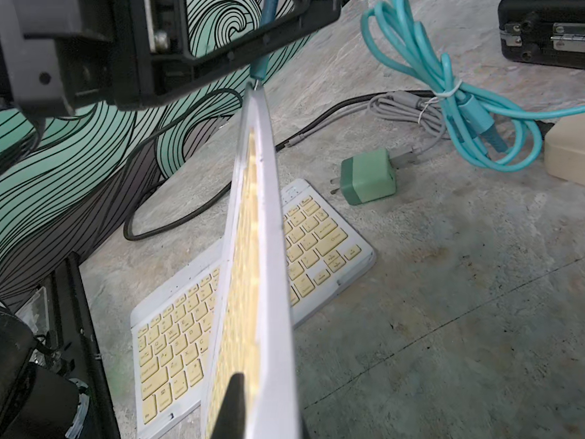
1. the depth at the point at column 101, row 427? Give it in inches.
11.9 in
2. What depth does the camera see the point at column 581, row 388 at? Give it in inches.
8.0 in
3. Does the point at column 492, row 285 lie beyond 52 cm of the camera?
no
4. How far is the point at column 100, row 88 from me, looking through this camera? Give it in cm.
10.5 cm
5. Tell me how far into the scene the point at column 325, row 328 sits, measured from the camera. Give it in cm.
28.1 cm
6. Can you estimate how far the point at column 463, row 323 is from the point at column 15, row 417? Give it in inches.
13.3 in
